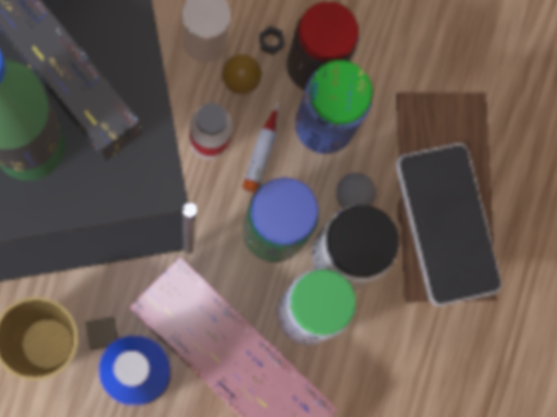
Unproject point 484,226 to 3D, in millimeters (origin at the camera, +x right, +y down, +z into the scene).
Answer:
(203, 19, 1090)

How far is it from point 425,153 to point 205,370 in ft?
1.002

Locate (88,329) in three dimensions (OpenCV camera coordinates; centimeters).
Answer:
(-19.3, 12.3, 111.7)

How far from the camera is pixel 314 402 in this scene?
108.5 cm

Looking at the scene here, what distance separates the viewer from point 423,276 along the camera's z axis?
1.085m

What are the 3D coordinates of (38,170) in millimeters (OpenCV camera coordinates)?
(-193, -30, 893)

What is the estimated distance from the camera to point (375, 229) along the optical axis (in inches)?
42.53

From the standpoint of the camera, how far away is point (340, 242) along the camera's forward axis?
1075mm

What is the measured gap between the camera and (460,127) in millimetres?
1114

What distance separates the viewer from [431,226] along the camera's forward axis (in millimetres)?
1086

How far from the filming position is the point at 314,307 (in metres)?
1.023

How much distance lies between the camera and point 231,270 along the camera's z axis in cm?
116.8

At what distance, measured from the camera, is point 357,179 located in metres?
1.156
